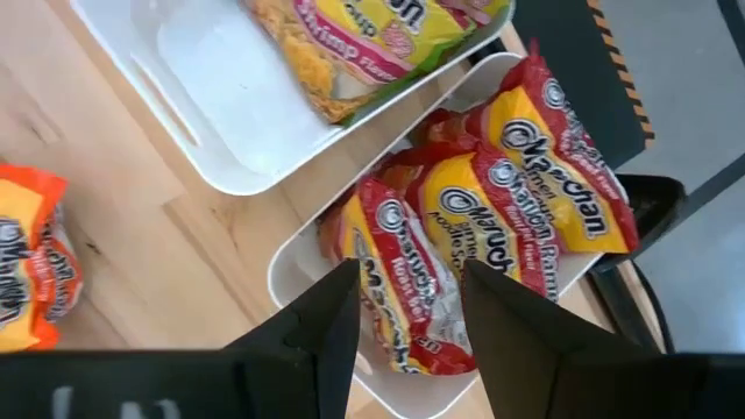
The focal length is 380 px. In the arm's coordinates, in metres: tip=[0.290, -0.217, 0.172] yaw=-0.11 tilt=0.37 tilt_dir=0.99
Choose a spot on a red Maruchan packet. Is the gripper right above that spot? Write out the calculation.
Red Maruchan packet: pixel (370, 227)
Spot straight below the gripper: (372, 246)
Offset right in the picture: about -0.001 m
Offset up in the picture: about 0.009 m
Picture right, in the arm's axes = (cos(yaw), sin(yaw)) = (cos(-0.11), sin(-0.11)) = (0.994, -0.110)
Picture up, in the arm's axes = (-sin(yaw), cos(yaw)) = (0.110, 0.994)
Move = offset right * picture right + offset up * picture up = -0.001 * (0.994, -0.110) + 0.009 * (0.110, 0.994) = (0.000, 0.009) m
Target = tip + move = (0.290, -0.217) + (0.000, 0.009) = (0.290, -0.208) m
Length of the move = sqrt(0.000^2 + 0.009^2) = 0.009 m
Lined up (within 0.02 m)? 0.009 < 0.02, so yes
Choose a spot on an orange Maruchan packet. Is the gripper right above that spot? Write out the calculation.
Orange Maruchan packet: pixel (32, 190)
Spot straight below the gripper: (372, 246)
Offset right in the picture: about -0.185 m
Offset up in the picture: about 0.028 m
Picture right, in the arm's axes = (cos(yaw), sin(yaw)) = (cos(-0.11), sin(-0.11)) = (0.994, -0.110)
Picture up, in the arm's axes = (-sin(yaw), cos(yaw)) = (0.110, 0.994)
Move = offset right * picture right + offset up * picture up = -0.185 * (0.994, -0.110) + 0.028 * (0.110, 0.994) = (-0.181, 0.048) m
Target = tip + move = (0.290, -0.217) + (-0.181, 0.048) = (0.109, -0.169) m
Length of the move = sqrt((-0.181)^2 + 0.048^2) = 0.187 m
Lined up (within 0.02 m)? 0.187 >= 0.02, so no
